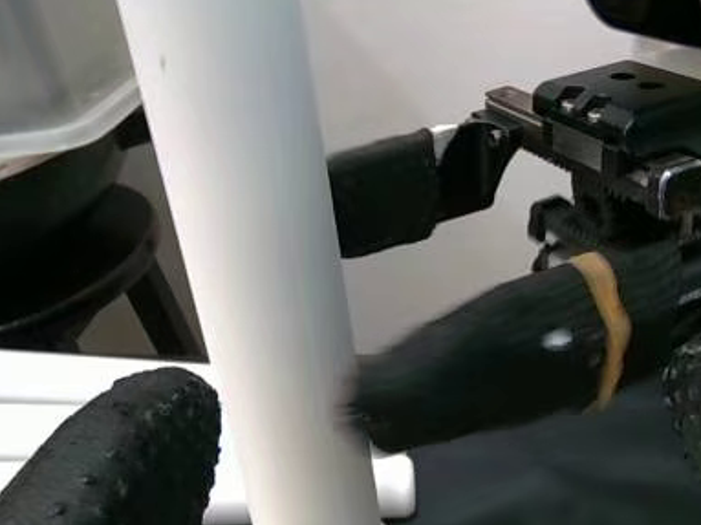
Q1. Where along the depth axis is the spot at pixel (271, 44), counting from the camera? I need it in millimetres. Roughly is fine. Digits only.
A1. 168

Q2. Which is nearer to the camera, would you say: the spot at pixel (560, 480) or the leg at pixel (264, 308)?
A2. leg at pixel (264, 308)

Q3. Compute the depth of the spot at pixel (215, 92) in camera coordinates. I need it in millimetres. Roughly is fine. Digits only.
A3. 166

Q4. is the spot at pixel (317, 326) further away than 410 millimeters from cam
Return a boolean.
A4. False

